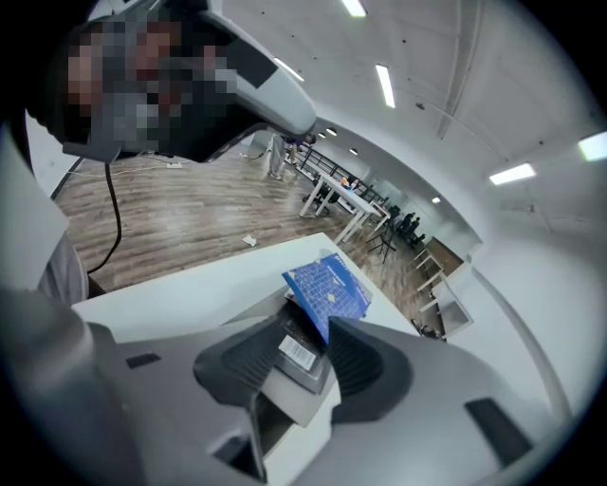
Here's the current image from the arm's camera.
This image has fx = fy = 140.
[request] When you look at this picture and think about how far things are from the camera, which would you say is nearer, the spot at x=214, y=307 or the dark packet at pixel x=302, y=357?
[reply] The dark packet at pixel x=302, y=357 is in front.
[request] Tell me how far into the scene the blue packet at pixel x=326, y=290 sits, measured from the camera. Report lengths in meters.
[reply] I'd estimate 0.15 m.
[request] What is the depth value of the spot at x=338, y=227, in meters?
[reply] Roughly 2.79 m.
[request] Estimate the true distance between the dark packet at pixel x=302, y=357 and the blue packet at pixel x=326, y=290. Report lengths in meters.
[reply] Just about 0.07 m.
